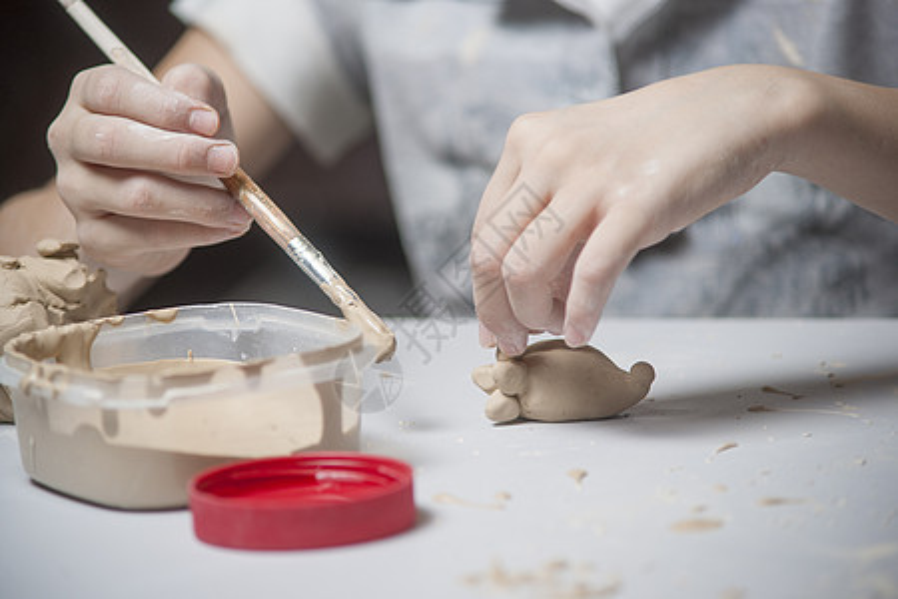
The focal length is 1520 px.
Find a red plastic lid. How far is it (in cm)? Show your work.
Position in the image: (302, 502)
Opposite edges: (190, 508), (412, 494)
Apparent span = sqrt((412 - 190)^2 + (508 - 494)^2) = 222 px
Actual span ≈ 8.1 cm
Distance = focal length * actual span / apparent span = 1520 * 8.1 / 222 = 55.5 cm
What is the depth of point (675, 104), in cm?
65.6
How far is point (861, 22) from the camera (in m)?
0.987
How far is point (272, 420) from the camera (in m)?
0.596
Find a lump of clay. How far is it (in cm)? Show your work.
Position in the image: (559, 384)
Opposite edges: (477, 386), (653, 380)
Apparent span = sqrt((653 - 477)^2 + (386 - 380)^2) = 176 px
Actual span ≈ 7.8 cm
Distance = focal length * actual span / apparent span = 1520 * 7.8 / 176 = 67.4 cm
